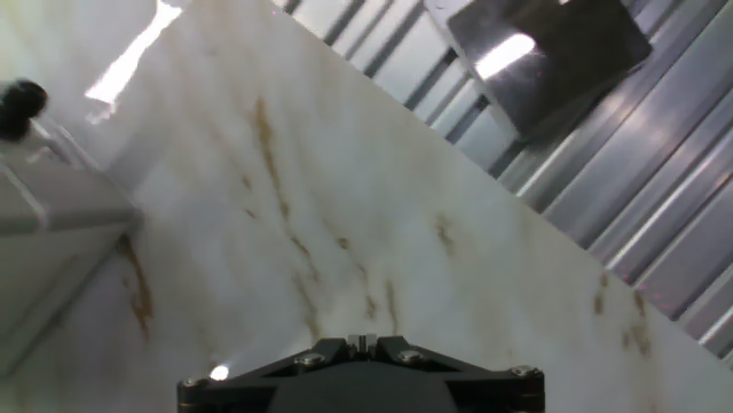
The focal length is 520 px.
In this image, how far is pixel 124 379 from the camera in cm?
42.3

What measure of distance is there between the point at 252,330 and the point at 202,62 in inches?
8.37

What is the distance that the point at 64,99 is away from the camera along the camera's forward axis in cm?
42.3

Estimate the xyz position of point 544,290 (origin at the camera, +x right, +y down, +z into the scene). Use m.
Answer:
(0.125, 0.063, 0.370)

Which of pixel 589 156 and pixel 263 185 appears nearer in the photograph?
pixel 589 156

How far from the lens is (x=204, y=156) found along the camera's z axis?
0.41 meters

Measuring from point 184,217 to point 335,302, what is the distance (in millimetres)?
137

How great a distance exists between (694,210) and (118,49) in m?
0.45

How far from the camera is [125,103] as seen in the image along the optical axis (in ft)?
1.36

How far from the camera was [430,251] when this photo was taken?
1.253 ft

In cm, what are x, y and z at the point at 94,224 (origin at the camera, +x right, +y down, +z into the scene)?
(-19.1, 1.6, 36.0)

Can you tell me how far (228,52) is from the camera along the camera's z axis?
1.316 feet

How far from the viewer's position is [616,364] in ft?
1.19

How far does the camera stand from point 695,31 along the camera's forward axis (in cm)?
35.3

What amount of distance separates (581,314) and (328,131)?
0.740 ft

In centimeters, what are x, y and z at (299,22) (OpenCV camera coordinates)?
(-5.3, -13.6, 39.3)

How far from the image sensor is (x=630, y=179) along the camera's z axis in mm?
362

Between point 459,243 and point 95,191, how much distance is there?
269 millimetres

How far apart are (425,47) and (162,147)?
8.64 inches
